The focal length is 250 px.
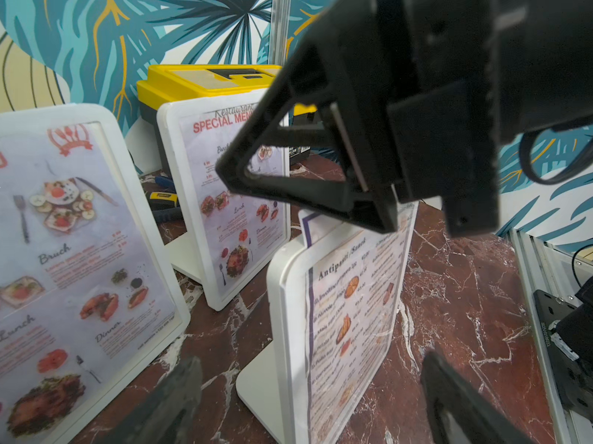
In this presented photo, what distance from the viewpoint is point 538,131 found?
0.072 metres

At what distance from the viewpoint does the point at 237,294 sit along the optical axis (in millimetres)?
338

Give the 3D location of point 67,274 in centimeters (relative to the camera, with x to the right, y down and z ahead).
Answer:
(-16.3, 3.5, 18.8)

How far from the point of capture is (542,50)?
58 mm

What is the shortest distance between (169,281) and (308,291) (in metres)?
0.196

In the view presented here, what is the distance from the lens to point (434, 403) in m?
0.082

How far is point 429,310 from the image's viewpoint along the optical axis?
1.208 ft

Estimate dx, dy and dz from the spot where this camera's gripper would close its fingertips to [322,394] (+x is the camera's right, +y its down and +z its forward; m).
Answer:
(0.012, 0.058, 0.071)

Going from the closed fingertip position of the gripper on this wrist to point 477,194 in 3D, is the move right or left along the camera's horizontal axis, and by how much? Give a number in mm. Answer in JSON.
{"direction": "right", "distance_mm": 42}

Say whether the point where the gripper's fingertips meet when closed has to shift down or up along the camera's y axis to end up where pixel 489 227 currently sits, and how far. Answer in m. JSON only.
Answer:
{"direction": "up", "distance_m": 0.049}

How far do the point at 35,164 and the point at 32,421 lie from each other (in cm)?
17.1

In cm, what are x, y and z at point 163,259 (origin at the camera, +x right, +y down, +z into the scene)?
(-12.7, 3.4, 24.8)

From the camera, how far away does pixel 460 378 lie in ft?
0.246

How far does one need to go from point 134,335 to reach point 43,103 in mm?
357

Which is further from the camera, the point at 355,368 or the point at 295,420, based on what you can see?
the point at 355,368

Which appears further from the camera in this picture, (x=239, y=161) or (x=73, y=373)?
(x=73, y=373)

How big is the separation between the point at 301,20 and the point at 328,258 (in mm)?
737

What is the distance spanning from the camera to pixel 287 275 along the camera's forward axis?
0.103 metres

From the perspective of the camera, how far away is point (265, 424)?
0.232m

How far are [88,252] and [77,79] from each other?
1.142 feet

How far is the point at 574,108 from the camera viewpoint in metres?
0.062

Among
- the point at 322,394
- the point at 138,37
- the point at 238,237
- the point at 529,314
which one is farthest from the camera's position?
the point at 138,37

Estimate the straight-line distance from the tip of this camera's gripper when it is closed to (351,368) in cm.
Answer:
12.8

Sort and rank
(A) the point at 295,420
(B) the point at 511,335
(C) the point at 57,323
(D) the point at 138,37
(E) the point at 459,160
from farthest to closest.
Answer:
(D) the point at 138,37
(B) the point at 511,335
(C) the point at 57,323
(A) the point at 295,420
(E) the point at 459,160

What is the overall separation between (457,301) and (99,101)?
0.664 meters

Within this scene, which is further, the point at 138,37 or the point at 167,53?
the point at 167,53

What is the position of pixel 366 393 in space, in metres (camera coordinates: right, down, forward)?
(0.077, 0.177, 0.269)
